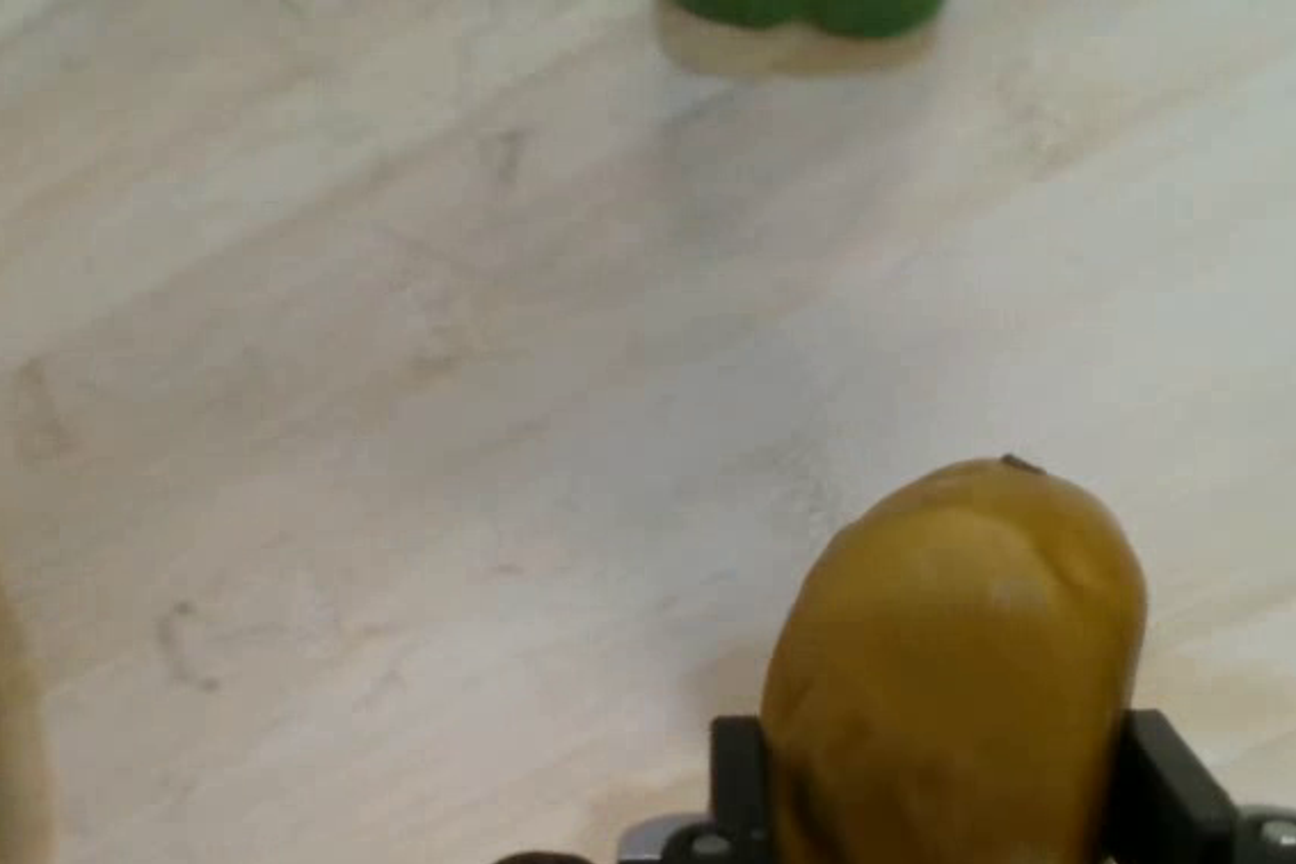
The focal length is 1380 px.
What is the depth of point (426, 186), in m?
0.31
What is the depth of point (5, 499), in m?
0.33
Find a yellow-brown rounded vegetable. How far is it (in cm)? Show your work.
Position in the image: (958, 652)
Edge pixels: (765, 702), (1112, 748)
Size in the image = sqrt((1112 - 765)**2 + (748 - 702)**2) = 350 px
Physical size ~ 4.2 cm
Depth = focal length * physical size / size in the image = 1380 * 4.2 / 350 = 16.6 cm
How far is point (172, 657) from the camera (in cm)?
31.7
